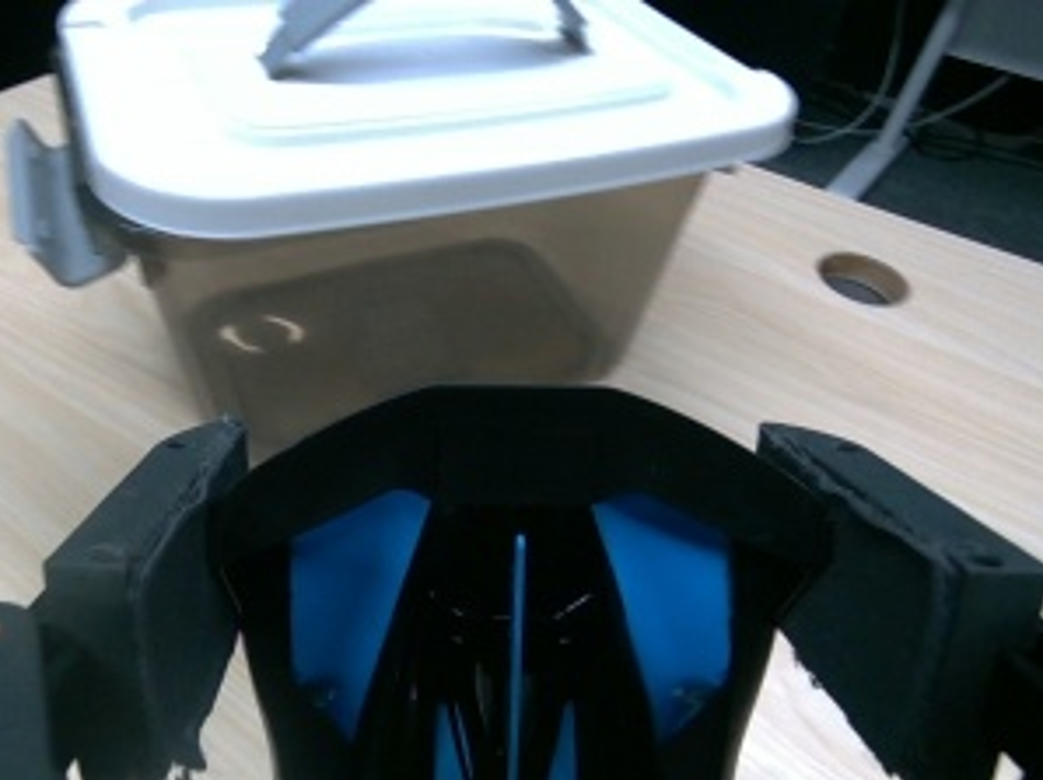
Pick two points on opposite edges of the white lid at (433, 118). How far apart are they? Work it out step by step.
Physical size ≈ 23.4 cm
Endpoints: (75, 118), (789, 118)
Size in the image = 789 - 75 = 714 px
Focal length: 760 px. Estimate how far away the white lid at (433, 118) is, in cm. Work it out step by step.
Depth = focal length × physical size / size in the image = 760 × 23.4 / 714 = 24.9 cm
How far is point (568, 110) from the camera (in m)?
0.253
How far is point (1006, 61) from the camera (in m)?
1.532
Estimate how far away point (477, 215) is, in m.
0.255
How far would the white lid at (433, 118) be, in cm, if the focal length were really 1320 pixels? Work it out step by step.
Depth = focal length × physical size / size in the image = 1320 × 23.4 / 714 = 43.3 cm
